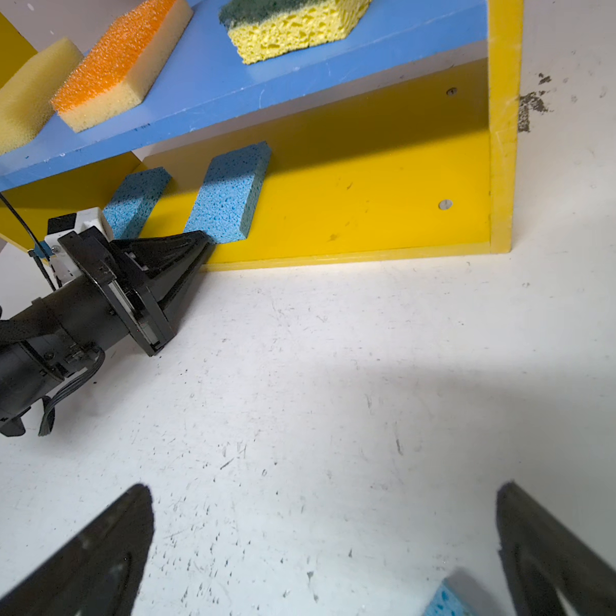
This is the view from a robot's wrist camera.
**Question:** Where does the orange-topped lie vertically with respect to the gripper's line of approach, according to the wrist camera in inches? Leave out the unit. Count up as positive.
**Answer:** 4.2

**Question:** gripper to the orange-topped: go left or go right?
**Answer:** left

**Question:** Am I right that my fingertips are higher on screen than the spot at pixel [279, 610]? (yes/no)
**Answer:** Yes.

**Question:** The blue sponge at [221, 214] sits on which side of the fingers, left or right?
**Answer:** left

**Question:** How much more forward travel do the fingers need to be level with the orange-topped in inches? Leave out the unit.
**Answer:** 7.6

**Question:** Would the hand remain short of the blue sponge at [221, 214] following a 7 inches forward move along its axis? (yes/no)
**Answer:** Yes.

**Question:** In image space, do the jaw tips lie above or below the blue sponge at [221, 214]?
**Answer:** Below.

